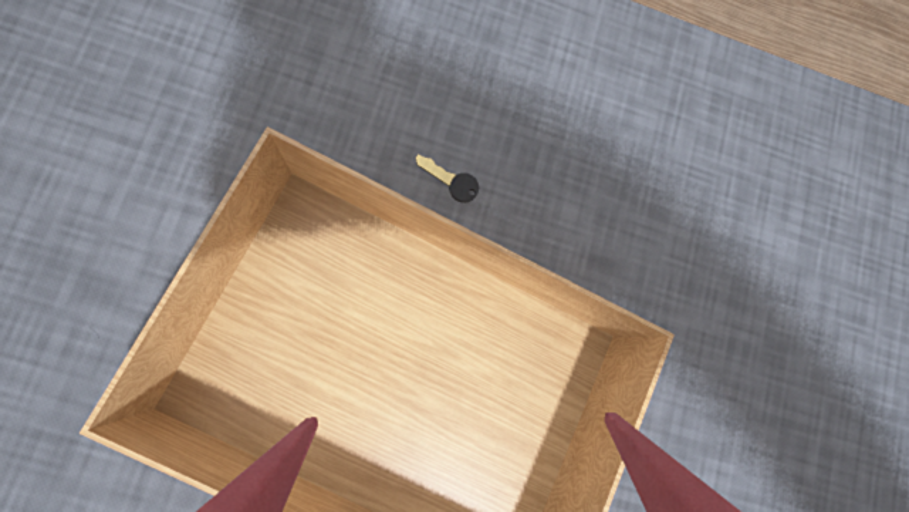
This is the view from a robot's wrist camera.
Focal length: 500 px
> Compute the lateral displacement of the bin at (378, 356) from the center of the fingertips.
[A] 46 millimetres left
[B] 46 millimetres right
[A]
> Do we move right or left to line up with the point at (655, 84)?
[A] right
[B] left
[A]
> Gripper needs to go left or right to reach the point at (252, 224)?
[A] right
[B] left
[B]
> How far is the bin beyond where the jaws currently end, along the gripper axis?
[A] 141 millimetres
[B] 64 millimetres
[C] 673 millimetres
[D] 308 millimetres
[A]
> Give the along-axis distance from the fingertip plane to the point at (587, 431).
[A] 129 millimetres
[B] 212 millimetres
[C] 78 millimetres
[A]
